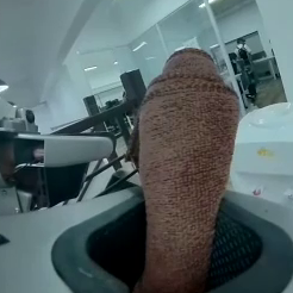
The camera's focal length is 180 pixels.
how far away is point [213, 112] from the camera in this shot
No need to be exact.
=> approximately 7 centimeters
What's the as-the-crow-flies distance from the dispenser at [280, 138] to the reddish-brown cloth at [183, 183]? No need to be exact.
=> approximately 44 centimeters
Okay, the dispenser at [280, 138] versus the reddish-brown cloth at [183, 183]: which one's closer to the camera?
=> the reddish-brown cloth
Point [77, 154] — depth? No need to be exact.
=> approximately 20 centimeters
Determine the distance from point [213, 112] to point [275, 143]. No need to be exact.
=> approximately 42 centimeters
